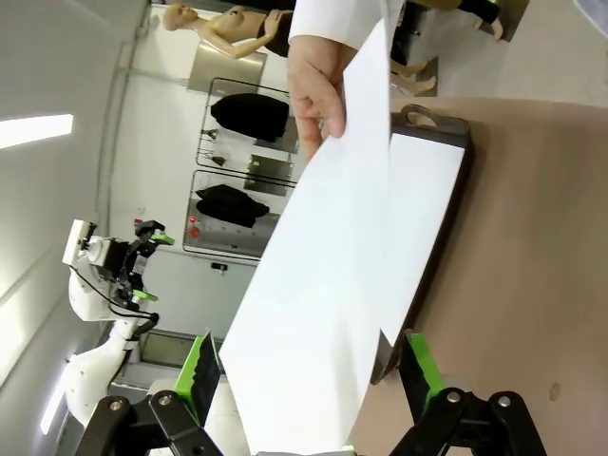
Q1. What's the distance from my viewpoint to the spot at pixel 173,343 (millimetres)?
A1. 4798 millimetres from the camera.

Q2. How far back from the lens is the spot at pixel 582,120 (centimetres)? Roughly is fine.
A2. Roughly 22 centimetres from the viewpoint.

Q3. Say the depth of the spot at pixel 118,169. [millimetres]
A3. It's about 3869 millimetres away.

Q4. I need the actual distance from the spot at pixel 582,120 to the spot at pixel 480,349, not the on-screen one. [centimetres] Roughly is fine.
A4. Just about 25 centimetres.

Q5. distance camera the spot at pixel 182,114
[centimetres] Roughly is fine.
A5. I'd say 386 centimetres.

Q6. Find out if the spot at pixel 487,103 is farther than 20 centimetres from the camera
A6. Yes.

